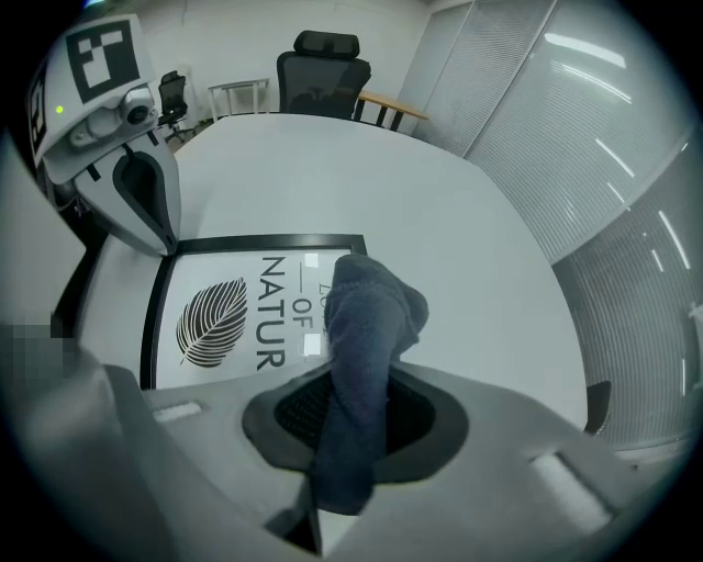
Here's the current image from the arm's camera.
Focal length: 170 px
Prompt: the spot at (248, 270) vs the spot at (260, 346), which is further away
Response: spot at (248, 270)

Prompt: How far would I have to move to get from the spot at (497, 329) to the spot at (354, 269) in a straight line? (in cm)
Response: 19.7

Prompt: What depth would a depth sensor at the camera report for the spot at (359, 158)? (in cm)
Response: 26.6

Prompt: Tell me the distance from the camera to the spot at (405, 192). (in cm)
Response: 24.1

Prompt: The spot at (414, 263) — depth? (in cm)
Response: 17.5

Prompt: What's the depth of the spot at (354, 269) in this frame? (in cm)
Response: 11.1

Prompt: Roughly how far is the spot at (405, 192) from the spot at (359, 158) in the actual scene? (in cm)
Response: 11.2

